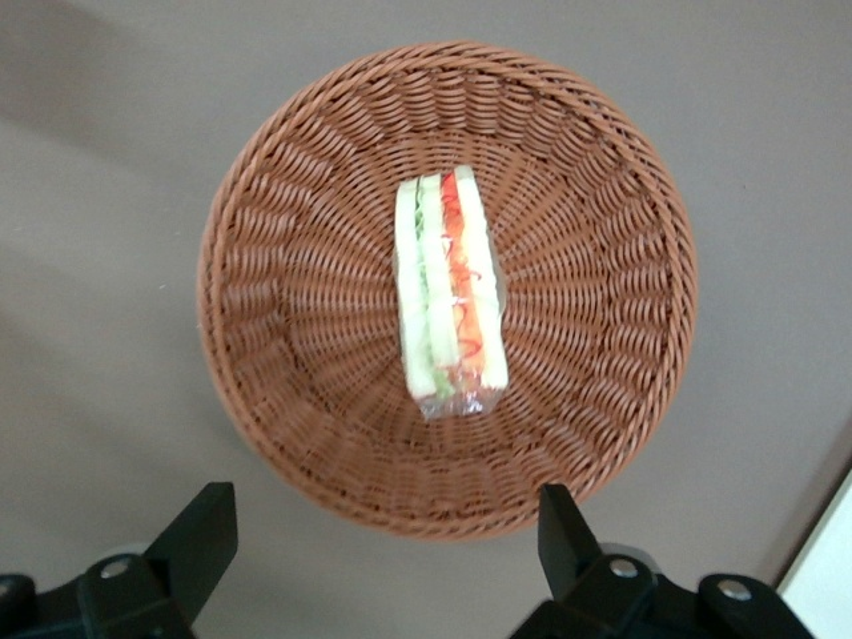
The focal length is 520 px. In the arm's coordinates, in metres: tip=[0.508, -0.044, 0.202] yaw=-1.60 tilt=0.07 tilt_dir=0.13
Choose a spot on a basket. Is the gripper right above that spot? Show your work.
Basket: pixel (266, 373)
Going straight down, the gripper lands at: (414, 373)
Offset right in the image ≈ -0.092 m
Offset up in the image ≈ 0.008 m
Image right, in the arm's axes = (cos(yaw), sin(yaw)) = (cos(-1.60), sin(-1.60)) = (-0.029, -1.000)
Image up, in the arm's axes = (-sin(yaw), cos(yaw)) = (1.000, -0.029)
Move = offset right · image right + offset up · image up = -0.092 · (-0.029, -1.000) + 0.008 · (1.000, -0.029) = (0.011, 0.092) m
Target = tip + move = (0.508, -0.044) + (0.011, 0.092) = (0.519, 0.048) m
Distance to move = √(0.011² + 0.092²) = 0.093 m
Lined up (within 0.02 m)? 0.093 ≥ 0.02, so no
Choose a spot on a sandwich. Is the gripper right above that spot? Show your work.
Sandwich: pixel (451, 296)
Going straight down, the gripper lands at: (414, 373)
Offset right in the image ≈ 0.023 m
Offset up in the image ≈ 0.058 m
Image right, in the arm's axes = (cos(yaw), sin(yaw)) = (cos(-1.60), sin(-1.60)) = (-0.029, -1.000)
Image up, in the arm's axes = (-sin(yaw), cos(yaw)) = (1.000, -0.029)
Move = offset right · image right + offset up · image up = 0.023 · (-0.029, -1.000) + 0.058 · (1.000, -0.029) = (0.057, -0.025) m
Target = tip + move = (0.508, -0.044) + (0.057, -0.025) = (0.565, -0.069) m
Distance to move = √(0.057² + (-0.025)²) = 0.062 m
Lined up (within 0.02 m)? 0.062 ≥ 0.02, so no
